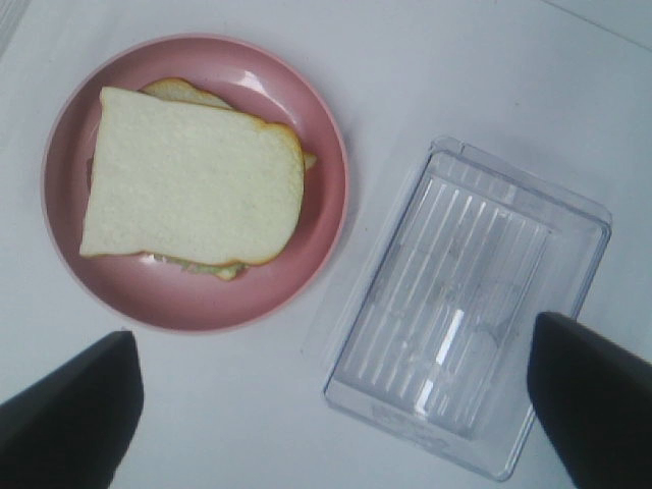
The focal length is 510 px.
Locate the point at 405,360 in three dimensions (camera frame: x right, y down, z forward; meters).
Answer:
(0.059, 0.098, 0.375)

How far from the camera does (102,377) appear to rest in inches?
4.01

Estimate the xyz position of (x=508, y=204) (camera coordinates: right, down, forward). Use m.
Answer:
(0.137, -0.016, 0.384)

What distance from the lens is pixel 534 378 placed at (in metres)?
0.118

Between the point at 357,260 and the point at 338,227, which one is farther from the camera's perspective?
the point at 357,260

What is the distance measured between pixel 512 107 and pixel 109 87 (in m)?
0.285

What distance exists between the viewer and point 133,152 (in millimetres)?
324

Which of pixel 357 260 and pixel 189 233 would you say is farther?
pixel 357 260

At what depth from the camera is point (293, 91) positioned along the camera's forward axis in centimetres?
36.3

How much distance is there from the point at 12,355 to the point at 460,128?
36.2 cm

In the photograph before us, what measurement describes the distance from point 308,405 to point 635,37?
372 millimetres

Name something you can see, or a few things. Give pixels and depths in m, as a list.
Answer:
- sandwich [193, 183]: 0.328 m

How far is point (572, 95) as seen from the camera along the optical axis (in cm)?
39.0

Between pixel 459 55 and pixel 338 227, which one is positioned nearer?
pixel 338 227

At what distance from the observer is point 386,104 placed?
0.382 metres

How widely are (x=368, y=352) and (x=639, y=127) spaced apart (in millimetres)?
267

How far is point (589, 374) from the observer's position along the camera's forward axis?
3.78 inches

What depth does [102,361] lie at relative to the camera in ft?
0.336
